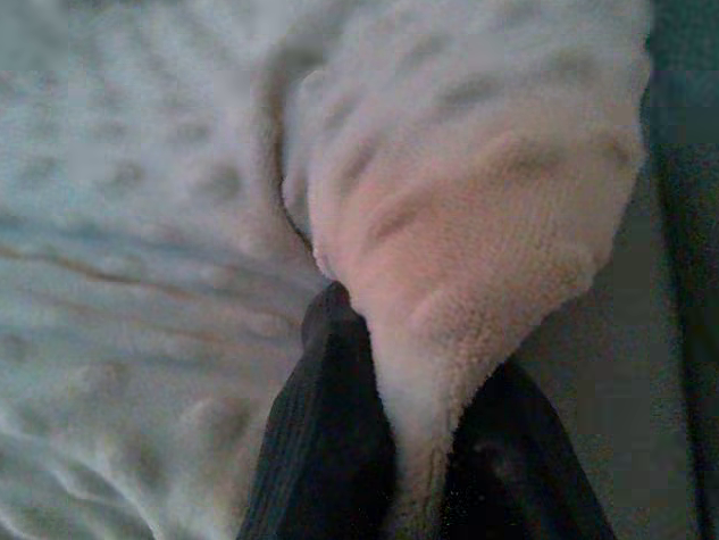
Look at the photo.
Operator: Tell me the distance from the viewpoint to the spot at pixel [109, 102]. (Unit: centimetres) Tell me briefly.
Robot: Looking through the camera, the spot at pixel [109, 102] is about 11.8 centimetres away.
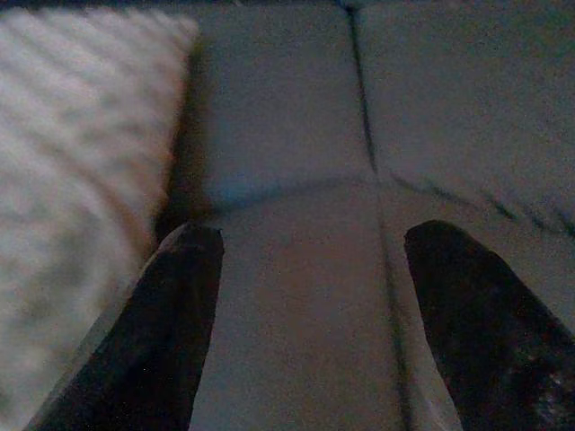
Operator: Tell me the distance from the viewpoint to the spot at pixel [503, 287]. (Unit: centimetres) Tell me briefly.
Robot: Looking through the camera, the spot at pixel [503, 287] is about 6.7 centimetres away.
